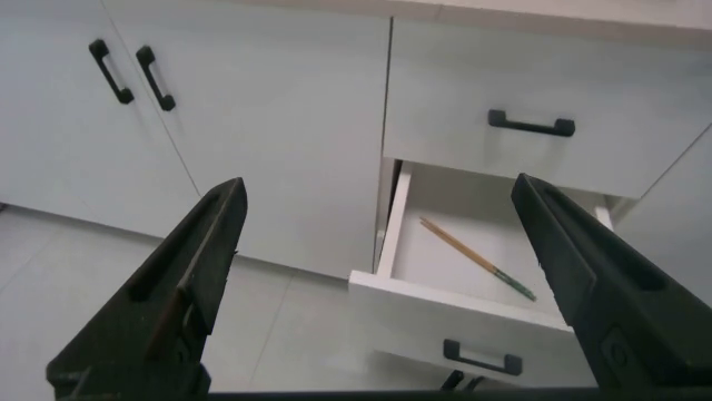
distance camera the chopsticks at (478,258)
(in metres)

0.587

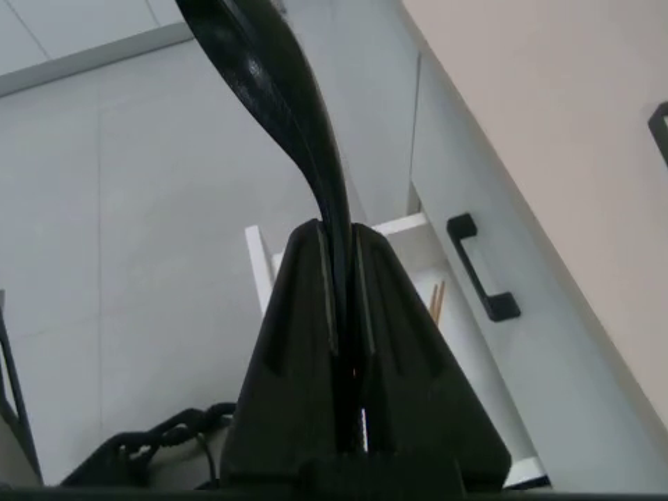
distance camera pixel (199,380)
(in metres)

1.028

